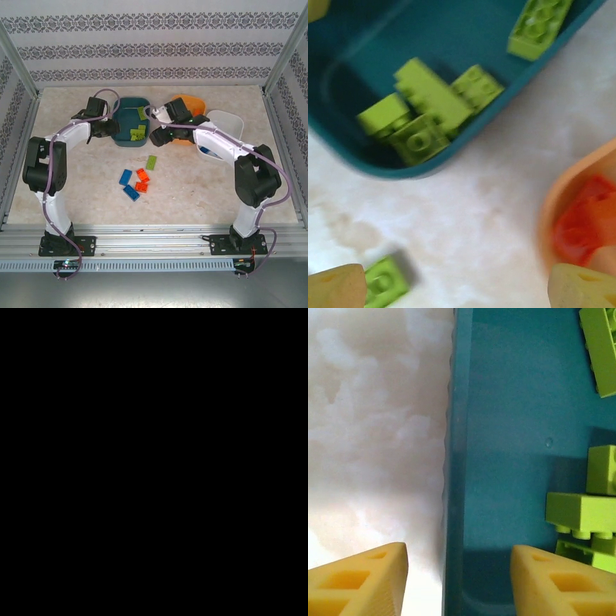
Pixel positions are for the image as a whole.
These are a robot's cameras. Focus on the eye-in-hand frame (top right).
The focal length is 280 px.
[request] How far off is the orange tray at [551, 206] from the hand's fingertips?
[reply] roughly 8.2 cm
